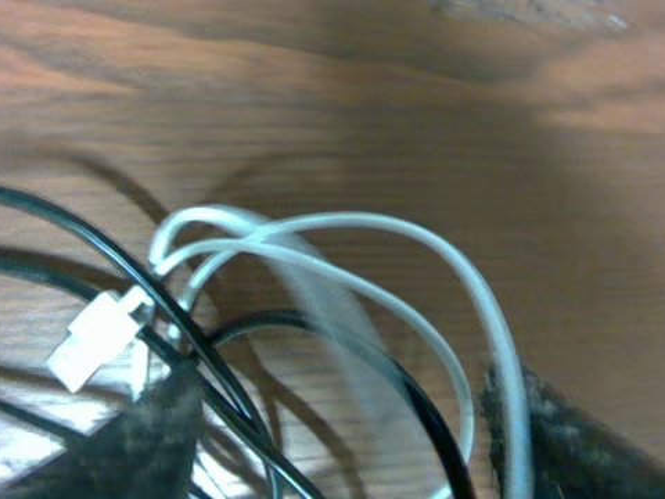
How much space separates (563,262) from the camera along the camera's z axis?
0.17 m

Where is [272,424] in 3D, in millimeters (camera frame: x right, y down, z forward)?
(-19, 55, 142)

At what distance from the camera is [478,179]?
0.16 metres

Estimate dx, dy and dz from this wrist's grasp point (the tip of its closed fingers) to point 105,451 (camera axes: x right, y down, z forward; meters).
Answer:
(-0.030, -0.007, -0.035)

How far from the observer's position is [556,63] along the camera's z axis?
0.557 ft

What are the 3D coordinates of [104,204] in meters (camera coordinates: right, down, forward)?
(-0.070, -0.014, 0.137)

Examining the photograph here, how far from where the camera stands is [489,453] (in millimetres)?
84

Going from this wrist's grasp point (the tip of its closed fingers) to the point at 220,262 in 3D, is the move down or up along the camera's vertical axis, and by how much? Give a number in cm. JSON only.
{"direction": "up", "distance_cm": 3.0}

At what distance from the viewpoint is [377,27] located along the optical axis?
15.7 cm

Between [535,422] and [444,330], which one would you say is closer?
[535,422]

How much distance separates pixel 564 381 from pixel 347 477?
0.279 feet

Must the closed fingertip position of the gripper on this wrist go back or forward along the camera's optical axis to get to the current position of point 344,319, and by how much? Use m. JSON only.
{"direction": "forward", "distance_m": 0.053}

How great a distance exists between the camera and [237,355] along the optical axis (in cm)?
14.1

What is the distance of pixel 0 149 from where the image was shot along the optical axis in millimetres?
132

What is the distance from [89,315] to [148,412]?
7.6 cm

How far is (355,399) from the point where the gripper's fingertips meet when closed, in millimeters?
55

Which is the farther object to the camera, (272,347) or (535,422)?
(272,347)

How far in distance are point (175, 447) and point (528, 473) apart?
0.183 ft

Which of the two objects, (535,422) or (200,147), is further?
(200,147)

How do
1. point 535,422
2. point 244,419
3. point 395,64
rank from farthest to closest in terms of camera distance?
1. point 395,64
2. point 244,419
3. point 535,422

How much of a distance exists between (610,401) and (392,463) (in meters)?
0.09

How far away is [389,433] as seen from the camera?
149 mm

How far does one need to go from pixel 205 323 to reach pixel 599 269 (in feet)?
0.47

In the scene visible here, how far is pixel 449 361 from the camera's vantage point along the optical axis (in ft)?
0.51

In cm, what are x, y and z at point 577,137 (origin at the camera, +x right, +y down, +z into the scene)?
(9.3, -4.2, 16.9)

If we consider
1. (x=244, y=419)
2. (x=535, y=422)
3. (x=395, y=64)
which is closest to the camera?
(x=535, y=422)
